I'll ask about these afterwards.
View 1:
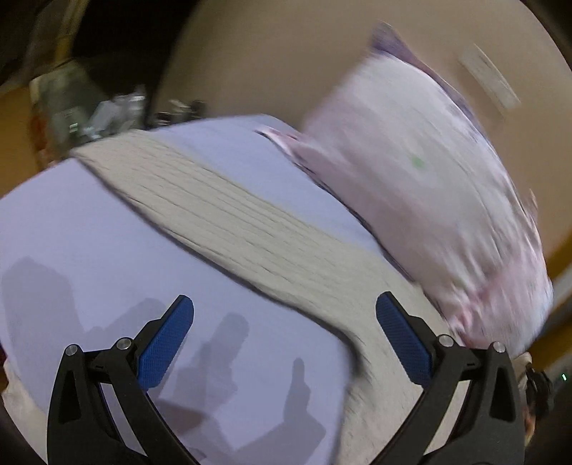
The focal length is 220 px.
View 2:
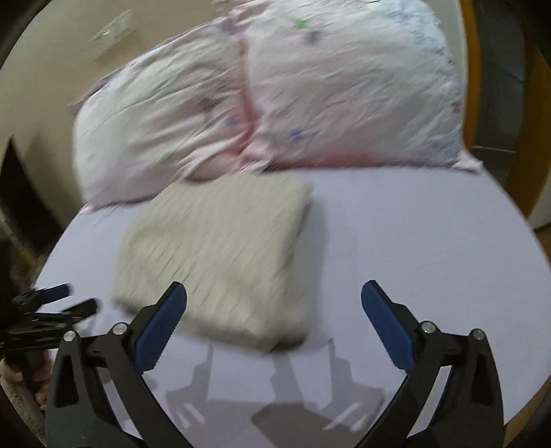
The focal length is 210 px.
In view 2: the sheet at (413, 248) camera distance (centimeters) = 22
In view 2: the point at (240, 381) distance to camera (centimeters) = 15
